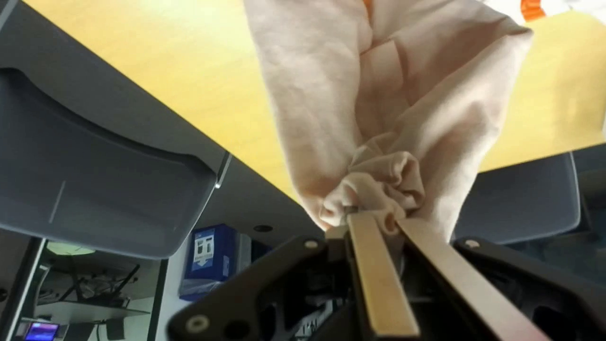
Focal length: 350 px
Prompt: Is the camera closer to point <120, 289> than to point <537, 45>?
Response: No.

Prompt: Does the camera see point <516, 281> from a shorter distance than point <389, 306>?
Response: No.

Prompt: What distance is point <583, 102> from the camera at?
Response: 69.1 centimeters.

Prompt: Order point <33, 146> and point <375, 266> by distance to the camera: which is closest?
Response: Point <375, 266>.

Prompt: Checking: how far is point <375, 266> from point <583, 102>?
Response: 81.3 centimeters.

